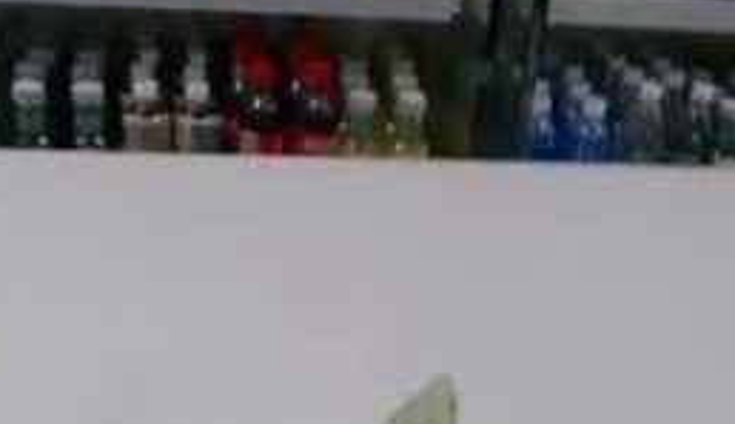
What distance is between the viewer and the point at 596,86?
1434 millimetres

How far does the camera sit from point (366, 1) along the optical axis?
1.212m

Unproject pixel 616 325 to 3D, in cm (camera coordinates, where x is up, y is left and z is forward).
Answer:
(-5.3, -11.5, 42.8)

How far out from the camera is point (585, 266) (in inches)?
18.56

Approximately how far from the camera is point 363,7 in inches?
48.04

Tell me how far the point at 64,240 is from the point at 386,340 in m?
0.164

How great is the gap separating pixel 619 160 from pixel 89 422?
116.3cm

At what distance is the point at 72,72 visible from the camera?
129.1cm

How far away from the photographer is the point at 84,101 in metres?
1.237

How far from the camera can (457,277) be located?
1.482 ft

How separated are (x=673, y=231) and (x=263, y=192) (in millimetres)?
224

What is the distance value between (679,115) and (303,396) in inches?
44.32

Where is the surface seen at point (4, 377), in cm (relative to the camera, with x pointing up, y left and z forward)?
(-6.4, 14.1, 36.1)

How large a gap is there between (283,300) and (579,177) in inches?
8.73

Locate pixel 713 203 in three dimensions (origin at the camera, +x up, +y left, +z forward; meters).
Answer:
(0.005, -0.203, 0.546)

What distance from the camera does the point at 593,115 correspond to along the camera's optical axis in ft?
4.443

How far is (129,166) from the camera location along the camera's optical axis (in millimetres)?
513

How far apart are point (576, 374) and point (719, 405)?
60mm
